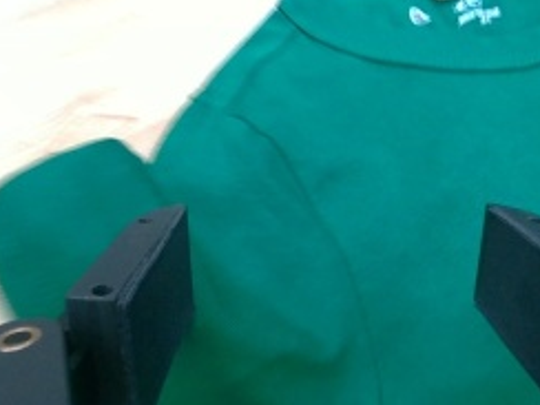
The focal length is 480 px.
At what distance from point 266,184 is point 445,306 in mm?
64

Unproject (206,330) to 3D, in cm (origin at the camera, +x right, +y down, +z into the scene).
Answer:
(-1.4, 2.9, 10.8)

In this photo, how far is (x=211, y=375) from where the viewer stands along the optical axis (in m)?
0.100

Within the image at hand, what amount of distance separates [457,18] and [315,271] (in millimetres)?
135

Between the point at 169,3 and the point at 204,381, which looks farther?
the point at 169,3

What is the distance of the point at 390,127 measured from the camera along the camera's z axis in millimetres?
165

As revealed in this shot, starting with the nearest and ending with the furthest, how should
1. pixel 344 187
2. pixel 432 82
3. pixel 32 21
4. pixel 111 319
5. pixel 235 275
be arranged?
pixel 111 319 → pixel 235 275 → pixel 344 187 → pixel 432 82 → pixel 32 21

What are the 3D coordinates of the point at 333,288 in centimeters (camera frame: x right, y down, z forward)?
(1.6, 2.2, 11.9)

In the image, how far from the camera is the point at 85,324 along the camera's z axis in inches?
2.65

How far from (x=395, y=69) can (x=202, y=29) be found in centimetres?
8.1

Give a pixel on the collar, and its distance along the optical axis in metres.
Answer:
(448, 49), 0.184 metres

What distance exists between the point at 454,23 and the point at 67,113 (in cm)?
15.5

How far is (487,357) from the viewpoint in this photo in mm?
100

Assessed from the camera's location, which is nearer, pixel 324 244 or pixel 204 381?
pixel 204 381

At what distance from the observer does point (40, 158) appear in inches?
6.55

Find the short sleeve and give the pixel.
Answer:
(71, 211)

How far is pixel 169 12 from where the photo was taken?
0.687 ft

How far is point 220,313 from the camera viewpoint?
112 millimetres

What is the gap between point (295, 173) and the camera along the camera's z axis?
6.08 inches
